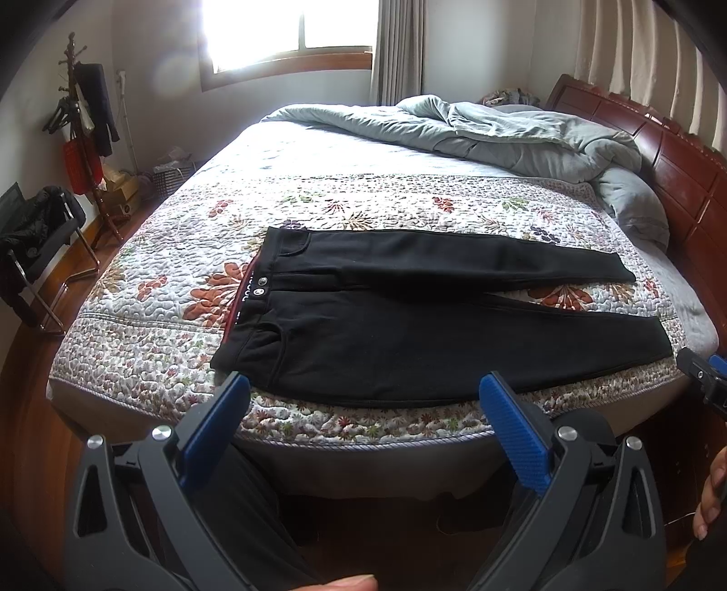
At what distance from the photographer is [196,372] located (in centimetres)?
32.6

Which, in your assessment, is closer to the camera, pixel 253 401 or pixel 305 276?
pixel 253 401

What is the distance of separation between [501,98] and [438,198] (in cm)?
176.2

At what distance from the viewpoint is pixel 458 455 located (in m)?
0.309

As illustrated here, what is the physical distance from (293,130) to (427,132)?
2.324ft

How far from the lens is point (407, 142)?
1066 millimetres

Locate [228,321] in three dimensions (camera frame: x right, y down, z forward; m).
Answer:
(-0.210, 0.037, 0.386)

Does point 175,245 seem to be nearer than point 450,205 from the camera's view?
Yes

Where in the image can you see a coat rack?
(78, 127)

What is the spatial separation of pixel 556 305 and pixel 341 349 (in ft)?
1.254

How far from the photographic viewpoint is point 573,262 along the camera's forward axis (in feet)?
1.581

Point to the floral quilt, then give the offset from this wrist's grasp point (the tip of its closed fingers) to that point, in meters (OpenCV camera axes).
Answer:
(150, 282), offset (-0.448, -0.065, 0.318)

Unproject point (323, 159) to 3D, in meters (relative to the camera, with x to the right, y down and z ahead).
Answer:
(-0.164, -0.517, 0.945)

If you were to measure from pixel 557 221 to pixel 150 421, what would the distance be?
39.34 inches

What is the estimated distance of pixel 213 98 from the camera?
5.407 ft

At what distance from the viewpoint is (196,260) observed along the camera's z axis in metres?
0.492

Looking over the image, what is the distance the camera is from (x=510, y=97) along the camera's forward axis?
149.0 cm

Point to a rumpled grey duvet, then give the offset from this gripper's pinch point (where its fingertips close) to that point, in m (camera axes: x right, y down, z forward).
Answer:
(522, 132), offset (0.593, -0.663, 0.671)

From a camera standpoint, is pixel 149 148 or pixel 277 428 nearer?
pixel 277 428

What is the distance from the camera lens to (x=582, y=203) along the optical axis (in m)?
0.725
